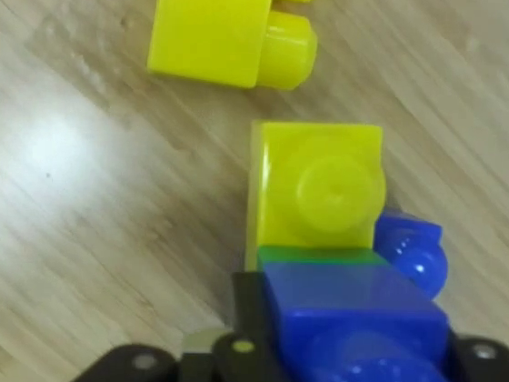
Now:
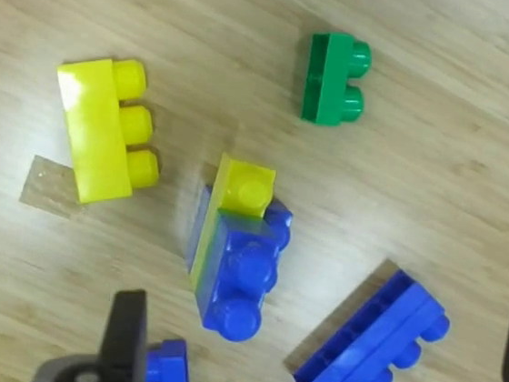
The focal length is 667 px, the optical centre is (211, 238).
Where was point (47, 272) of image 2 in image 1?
[31, 201]
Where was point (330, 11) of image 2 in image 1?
out of view
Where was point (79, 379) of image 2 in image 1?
on the gripper
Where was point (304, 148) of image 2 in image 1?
out of view
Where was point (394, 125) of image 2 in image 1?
out of view
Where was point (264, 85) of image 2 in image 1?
out of view
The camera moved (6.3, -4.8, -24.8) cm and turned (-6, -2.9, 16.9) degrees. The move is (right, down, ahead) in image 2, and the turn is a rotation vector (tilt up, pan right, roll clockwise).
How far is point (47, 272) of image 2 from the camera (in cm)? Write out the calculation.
Match in image 1: (31, 201)
Lens distortion: small
Corrected for the turn = (31, 201) rotated by (6, 2.9, -16.9) degrees = (52, 181)
Shift in y = 181 - 272 = -91 px
Pixels from centre = 181 - 238 = -57 px
Depth = (focal length × move down - pixels from centre × move ahead) / shift = (667 × (-4.8) - (-57) × (-24.8)) / (-91) = (-3201.6 - 1413.6) / (-91) = -4615.2 / (-91) = 50.7 cm
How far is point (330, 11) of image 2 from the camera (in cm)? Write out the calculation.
Match in image 1: out of view, so can't triangulate
Depth ≈ 48.1 cm
